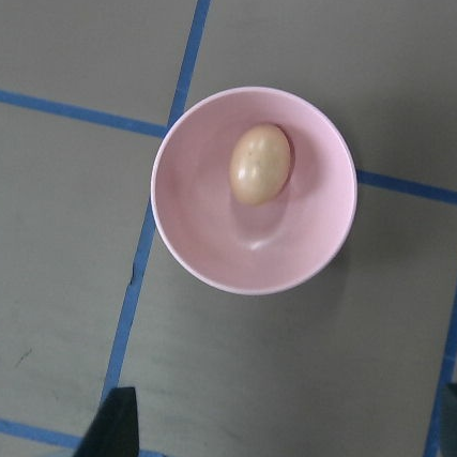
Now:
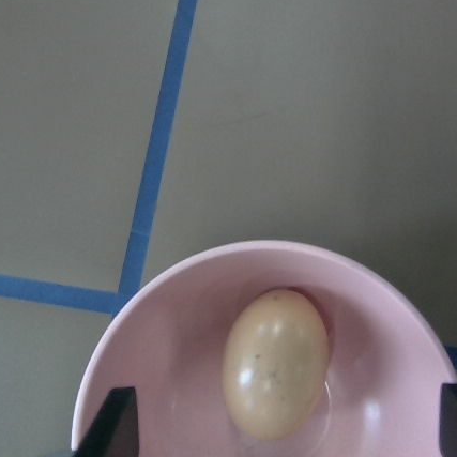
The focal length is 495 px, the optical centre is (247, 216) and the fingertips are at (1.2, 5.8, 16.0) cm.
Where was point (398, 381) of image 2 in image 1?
[328, 182]
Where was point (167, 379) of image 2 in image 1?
[197, 174]
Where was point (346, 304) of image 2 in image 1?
[303, 136]
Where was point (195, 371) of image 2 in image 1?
[212, 173]
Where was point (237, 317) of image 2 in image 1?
[239, 138]
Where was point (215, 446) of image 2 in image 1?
[221, 216]
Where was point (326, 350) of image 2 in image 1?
[290, 163]
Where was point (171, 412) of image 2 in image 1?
[198, 194]
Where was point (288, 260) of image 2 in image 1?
[271, 102]
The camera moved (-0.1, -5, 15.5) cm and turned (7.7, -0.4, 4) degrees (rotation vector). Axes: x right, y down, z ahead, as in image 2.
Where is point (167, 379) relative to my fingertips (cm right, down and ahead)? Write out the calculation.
Same point in image 1: (197, 174)
Lens distortion: small
With the camera's turn undone = (197, 174) rotated by (-7.7, 0.4, -4) degrees = (200, 244)
Shift in y = 244 - 379 = -135 px
Pixels from centre = 244 - 216 = 28 px
Depth = (focal length · move down - pixels from centre · move ahead) / shift = (495 · (-5) - 28 · 15.5) / (-135) = (-2475 - 434) / (-135) = -2909 / (-135) = 21.5 cm
Right of the camera = (x - centre x) · depth / focal length = (167 - 247) · 21.5 / 495 = -3.5 cm
Down from the camera = (y - centre y) · depth / focal length = (379 - 216) · 21.5 / 495 = 7.1 cm
Offset = (right, down, depth) - fingertips = (-3.5, 7.1, 21.5) - (1.2, 5.8, 16.0) = (-4.7, 1.3, 5.5) cm
Between the fingers? no
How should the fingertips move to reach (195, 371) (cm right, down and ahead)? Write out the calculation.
Same point in image 1: (212, 173)
Lens distortion: small
With the camera's turn undone = (212, 173) rotated by (-7.7, 0.4, -4) degrees = (215, 242)
Shift in y = 242 - 371 = -129 px
Pixels from centre = 242 - 216 = 26 px
Depth = (focal length · move down - pixels from centre · move ahead) / shift = (495 · (-5) - 26 · 15.5) / (-129) = (-2475 - 403) / (-129) = -2878 / (-129) = 22.3 cm
Right of the camera = (x - centre x) · depth / focal length = (195 - 247) · 22.3 / 495 = -2.3 cm
Down from the camera = (y - centre y) · depth / focal length = (371 - 216) · 22.3 / 495 = 7.0 cm
Offset = (right, down, depth) - fingertips = (-2.3, 7.0, 22.3) - (1.2, 5.8, 16.0) = (-3.5, 1.2, 6.3) cm
Between the fingers? no
